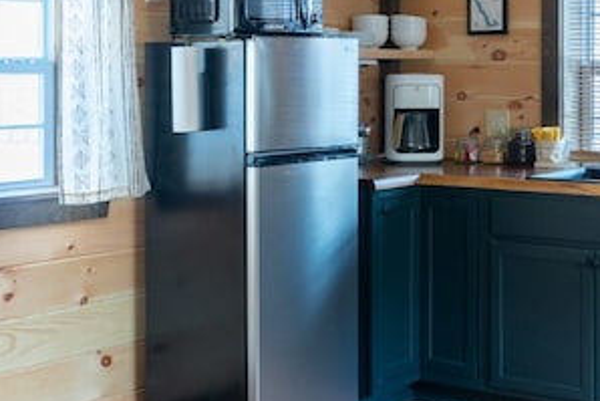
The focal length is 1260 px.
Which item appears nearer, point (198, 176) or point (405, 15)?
point (198, 176)

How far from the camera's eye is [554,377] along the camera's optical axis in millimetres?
4421

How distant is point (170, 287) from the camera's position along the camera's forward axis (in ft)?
14.4

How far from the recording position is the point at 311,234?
14.0 feet

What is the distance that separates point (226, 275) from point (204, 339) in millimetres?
259

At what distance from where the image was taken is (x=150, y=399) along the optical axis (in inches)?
178

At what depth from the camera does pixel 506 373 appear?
4.56 metres

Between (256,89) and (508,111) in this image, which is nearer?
(256,89)

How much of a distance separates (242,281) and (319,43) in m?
0.83

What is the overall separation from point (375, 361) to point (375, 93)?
4.39 ft

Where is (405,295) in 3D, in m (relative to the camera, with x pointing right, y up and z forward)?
(0.39, -0.35, 4.72)

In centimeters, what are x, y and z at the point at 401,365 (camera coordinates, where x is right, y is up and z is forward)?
(38, -62, 474)

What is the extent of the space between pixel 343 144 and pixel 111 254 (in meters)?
0.87

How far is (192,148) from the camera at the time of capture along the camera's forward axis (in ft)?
13.9

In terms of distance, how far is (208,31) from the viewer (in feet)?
13.7

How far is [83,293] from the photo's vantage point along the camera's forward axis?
4.32 meters

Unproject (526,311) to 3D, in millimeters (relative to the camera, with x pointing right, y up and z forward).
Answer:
(807, -396, 4480)

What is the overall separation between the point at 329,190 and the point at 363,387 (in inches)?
30.6

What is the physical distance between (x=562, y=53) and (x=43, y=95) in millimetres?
2048

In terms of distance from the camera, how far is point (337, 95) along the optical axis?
4342mm

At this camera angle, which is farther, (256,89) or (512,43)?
(512,43)
